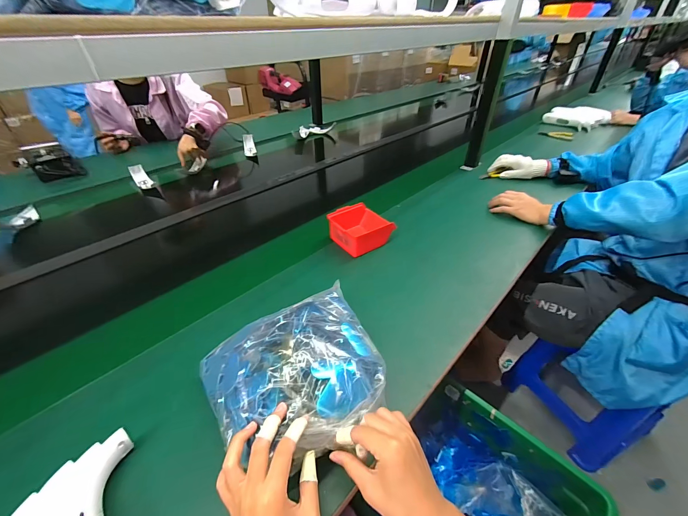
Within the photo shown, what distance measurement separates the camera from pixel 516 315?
2.836 feet

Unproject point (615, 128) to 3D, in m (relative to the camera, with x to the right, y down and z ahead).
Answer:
(1.332, -0.635, 1.450)

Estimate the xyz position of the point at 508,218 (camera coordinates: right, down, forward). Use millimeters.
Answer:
(459, -111, 824)

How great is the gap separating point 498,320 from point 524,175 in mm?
496

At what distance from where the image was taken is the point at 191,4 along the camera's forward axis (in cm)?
39.2

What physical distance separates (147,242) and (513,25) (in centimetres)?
213.9

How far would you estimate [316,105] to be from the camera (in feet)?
4.96

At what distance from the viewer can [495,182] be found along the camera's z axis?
1008mm

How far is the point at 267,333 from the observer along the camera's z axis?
1.367ft

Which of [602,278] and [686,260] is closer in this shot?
[686,260]

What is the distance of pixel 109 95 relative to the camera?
1223 mm

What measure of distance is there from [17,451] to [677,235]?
45.34 inches

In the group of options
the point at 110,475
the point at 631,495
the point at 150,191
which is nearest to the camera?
the point at 110,475

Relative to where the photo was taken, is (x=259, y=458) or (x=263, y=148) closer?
(x=259, y=458)

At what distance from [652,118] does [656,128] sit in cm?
6.5

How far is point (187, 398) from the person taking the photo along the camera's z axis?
18.42 inches

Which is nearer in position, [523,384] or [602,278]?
[602,278]

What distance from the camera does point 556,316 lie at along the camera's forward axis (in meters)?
0.80

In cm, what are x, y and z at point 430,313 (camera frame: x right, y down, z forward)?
(18.8, 11.9, 63.8)

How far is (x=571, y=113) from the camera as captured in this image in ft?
5.13

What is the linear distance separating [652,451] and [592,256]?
0.86m

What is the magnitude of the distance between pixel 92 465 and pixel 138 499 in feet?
0.23

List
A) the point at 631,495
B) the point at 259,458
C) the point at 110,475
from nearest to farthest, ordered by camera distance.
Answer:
the point at 259,458 → the point at 110,475 → the point at 631,495
